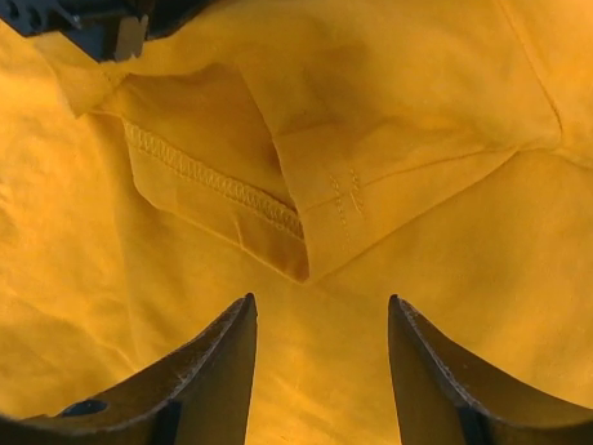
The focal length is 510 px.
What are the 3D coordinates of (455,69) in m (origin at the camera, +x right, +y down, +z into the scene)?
(0.045, -0.043, 0.141)

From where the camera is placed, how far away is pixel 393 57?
0.467ft

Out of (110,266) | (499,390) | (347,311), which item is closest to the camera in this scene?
(499,390)

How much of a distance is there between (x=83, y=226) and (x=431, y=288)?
130 millimetres

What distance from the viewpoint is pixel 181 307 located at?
7.23 inches

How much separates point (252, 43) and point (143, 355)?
0.378 ft

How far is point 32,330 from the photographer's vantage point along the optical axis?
0.646ft

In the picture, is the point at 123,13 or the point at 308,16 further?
the point at 308,16

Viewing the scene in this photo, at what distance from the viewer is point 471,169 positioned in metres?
0.151

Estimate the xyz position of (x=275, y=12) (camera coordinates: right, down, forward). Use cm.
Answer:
(-0.6, -6.1, 14.8)

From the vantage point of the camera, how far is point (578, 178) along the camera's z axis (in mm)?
145

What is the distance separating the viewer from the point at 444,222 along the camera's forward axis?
0.517ft

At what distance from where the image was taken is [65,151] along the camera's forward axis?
0.642 ft

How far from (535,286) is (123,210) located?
0.144m

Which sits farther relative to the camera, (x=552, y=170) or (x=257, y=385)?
(x=257, y=385)

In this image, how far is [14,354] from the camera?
196 millimetres

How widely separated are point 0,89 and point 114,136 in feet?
0.176

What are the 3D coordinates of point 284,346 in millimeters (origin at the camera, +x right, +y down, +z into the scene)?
(-4, 43, 175)

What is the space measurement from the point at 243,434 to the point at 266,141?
9.2cm

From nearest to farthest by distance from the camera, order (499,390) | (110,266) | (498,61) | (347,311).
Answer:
(499,390)
(498,61)
(347,311)
(110,266)

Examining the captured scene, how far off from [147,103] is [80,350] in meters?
0.096

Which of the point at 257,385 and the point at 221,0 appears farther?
the point at 257,385

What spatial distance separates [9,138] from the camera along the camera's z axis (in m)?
0.202
